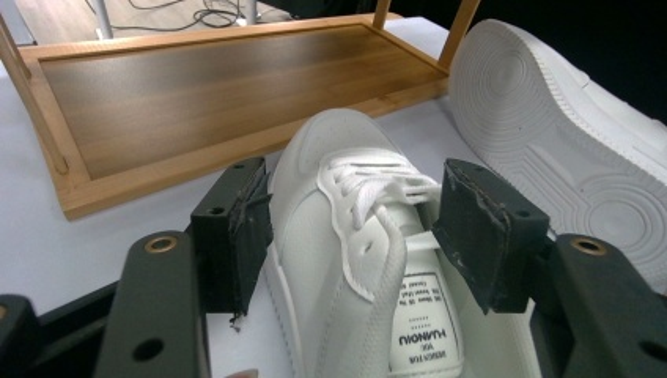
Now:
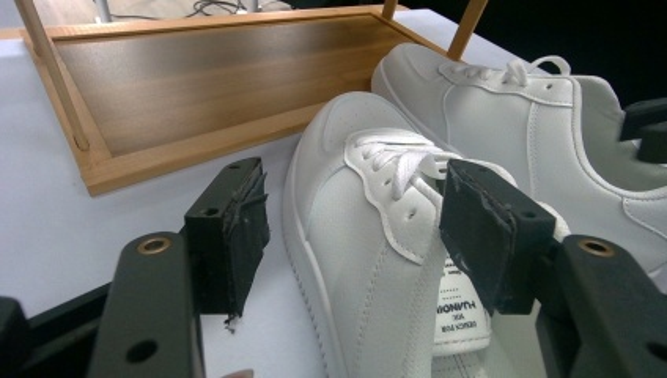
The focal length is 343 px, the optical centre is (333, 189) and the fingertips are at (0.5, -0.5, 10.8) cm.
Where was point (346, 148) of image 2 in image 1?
[320, 170]
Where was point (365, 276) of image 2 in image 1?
[325, 309]
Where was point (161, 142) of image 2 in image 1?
[142, 163]
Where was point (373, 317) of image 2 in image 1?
[330, 353]
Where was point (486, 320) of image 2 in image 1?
[457, 349]
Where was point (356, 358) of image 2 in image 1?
out of view
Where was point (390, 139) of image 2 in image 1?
[365, 160]
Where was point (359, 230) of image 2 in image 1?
[324, 258]
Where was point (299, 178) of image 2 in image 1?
[276, 199]
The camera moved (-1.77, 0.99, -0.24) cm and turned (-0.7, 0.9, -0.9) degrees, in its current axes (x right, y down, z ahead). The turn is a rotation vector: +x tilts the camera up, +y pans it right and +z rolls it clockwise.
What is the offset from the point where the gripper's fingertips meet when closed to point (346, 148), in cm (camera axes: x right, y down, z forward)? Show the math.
In image 1: (320, 170)
Lens distortion: small
Corrected for the turn = (320, 170) rotated by (0.7, -0.9, 0.9) degrees = (315, 166)
Disparity in x = 315 − 346 = -31 px
Pixels from centre = 315 − 333 = -18 px
Depth = (focal length × move right − pixels from centre × move ahead) / disparity = (343 × (-1.77) − (-18) × (-0.24)) / (-31) = (-607.11 − 4.32) / (-31) = -611.43 / (-31) = 19.7 cm
Right of the camera = (x − centre x) × depth / focal length = (346 − 333) × 19.7 / 343 = 0.7 cm
Down from the camera = (y − centre y) × depth / focal length = (148 − 189) × 19.7 / 343 = -2.4 cm
Offset = (right, down, depth) − fingertips = (0.7, -2.4, 19.7) − (0.5, -0.5, 10.8) = (0.2, -1.9, 8.9) cm
Is that point where the fingertips would close? no
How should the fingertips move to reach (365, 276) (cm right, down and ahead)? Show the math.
In image 1: (325, 309)
Lens distortion: small
Corrected for the turn = (325, 309) rotated by (0.7, -0.9, 0.9) degrees = (318, 304)
Disparity in x = 318 − 365 = -47 px
Pixels from centre = 318 − 333 = -15 px
Depth = (focal length × move right − pixels from centre × move ahead) / disparity = (343 × (-1.77) − (-15) × (-0.24)) / (-47) = (-607.11 − 3.6) / (-47) = -610.71 / (-47) = 13.0 cm
Right of the camera = (x − centre x) × depth / focal length = (365 − 333) × 13.0 / 343 = 1.2 cm
Down from the camera = (y − centre y) × depth / focal length = (276 − 189) × 13.0 / 343 = 3.3 cm
Offset = (right, down, depth) − fingertips = (1.2, 3.3, 13.0) − (0.5, -0.5, 10.8) = (0.7, 3.8, 2.2) cm
Is that point where the fingertips would close? no
